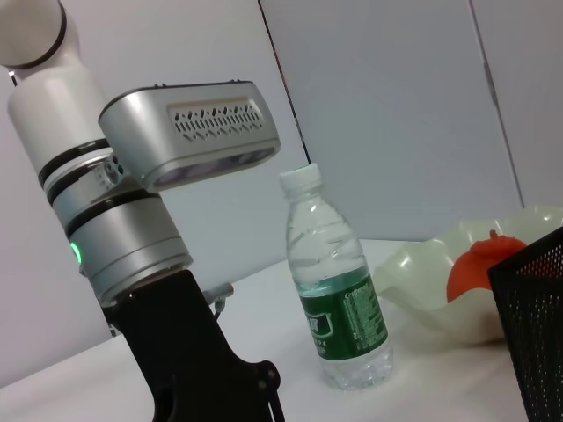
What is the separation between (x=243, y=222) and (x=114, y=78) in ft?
1.006

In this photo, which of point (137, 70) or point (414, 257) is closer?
point (414, 257)

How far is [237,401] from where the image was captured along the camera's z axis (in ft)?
0.944

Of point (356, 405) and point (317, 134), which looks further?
point (317, 134)

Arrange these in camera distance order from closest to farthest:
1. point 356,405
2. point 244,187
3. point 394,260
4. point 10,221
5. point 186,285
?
point 186,285 → point 356,405 → point 394,260 → point 10,221 → point 244,187

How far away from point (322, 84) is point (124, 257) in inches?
24.74

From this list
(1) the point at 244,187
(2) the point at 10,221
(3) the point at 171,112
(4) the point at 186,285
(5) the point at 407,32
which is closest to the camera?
(3) the point at 171,112

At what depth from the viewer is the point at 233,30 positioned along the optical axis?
902mm

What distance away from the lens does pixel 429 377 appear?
16.36 inches

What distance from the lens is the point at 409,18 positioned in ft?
2.169

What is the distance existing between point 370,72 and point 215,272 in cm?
40.8

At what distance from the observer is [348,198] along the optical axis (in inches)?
35.71

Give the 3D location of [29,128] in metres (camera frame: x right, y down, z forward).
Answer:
(-0.148, -0.048, 0.310)

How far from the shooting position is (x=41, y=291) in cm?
78.9

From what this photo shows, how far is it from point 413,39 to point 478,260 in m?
0.344

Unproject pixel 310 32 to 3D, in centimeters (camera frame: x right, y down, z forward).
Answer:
(3.5, -27.9, 83.5)

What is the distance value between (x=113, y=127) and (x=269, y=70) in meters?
0.707

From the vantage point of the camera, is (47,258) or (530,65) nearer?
(530,65)

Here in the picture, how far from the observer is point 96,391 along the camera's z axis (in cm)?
60.8

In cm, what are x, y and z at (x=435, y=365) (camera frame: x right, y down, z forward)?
(11.9, 12.3, 43.1)

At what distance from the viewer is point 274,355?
548 millimetres

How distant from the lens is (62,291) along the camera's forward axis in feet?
2.627

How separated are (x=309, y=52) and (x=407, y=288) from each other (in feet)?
1.556
